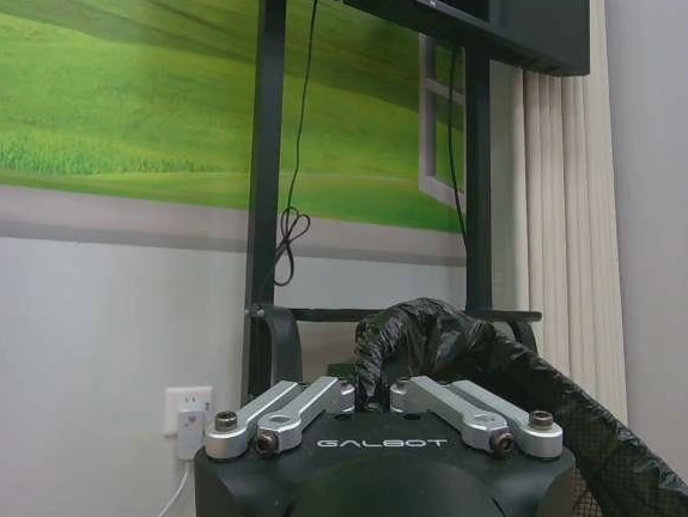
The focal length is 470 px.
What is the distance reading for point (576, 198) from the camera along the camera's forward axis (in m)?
1.18

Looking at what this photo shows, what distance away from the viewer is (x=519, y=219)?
3.596 ft

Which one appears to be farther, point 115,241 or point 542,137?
point 542,137

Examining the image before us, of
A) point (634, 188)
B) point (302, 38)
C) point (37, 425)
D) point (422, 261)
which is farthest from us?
point (634, 188)

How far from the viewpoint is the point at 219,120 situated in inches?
36.51

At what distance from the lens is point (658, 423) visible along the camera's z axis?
1.16 meters

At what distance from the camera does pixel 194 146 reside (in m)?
0.90

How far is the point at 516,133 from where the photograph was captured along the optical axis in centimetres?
111.8

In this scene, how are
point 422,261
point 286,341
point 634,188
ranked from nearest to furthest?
point 286,341
point 422,261
point 634,188

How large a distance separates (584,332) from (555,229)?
0.869ft

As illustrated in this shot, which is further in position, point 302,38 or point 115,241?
point 302,38

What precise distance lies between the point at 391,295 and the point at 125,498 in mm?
650

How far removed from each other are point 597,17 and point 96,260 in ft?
4.51

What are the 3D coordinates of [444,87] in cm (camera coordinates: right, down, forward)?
(25.6, -43.4, 120.0)

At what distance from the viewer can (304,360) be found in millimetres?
963

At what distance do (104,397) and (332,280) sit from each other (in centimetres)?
48.0

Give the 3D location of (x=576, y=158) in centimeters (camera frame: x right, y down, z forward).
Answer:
(59.1, -25.4, 119.5)

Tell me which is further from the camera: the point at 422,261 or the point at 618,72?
the point at 618,72

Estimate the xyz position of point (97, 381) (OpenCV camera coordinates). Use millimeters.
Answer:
(-420, 209, 794)

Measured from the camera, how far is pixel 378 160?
3.579 ft

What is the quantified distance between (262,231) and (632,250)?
1.00 m

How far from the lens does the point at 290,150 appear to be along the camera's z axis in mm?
989

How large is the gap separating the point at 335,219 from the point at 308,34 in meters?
0.41
